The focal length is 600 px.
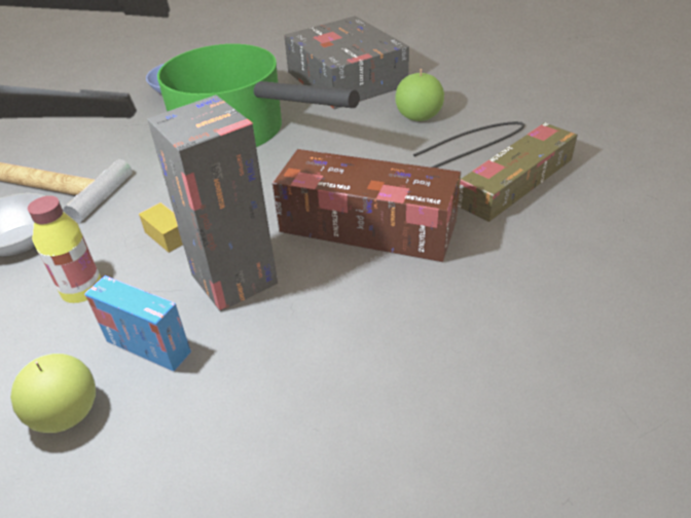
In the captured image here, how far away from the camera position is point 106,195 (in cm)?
77.4

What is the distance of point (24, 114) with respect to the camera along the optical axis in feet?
0.68

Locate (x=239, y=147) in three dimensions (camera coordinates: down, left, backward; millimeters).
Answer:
(-98, 94, -526)

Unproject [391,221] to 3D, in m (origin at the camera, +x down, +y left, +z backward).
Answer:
(-0.040, -0.049, -0.650)

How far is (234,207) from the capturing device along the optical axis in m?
0.56

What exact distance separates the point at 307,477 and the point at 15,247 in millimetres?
438

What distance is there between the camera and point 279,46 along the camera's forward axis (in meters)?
1.14

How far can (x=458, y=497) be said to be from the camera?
46.4 cm

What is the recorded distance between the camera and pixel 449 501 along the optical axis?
1.518 ft

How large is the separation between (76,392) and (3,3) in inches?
13.71

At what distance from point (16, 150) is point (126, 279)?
0.39m

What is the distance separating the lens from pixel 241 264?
60.2cm

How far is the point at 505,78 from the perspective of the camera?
0.99m

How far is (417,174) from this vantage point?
2.195 feet

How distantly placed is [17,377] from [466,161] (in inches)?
23.09

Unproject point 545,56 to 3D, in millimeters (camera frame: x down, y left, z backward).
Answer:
(-349, -342, -1049)

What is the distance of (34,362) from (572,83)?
2.815ft
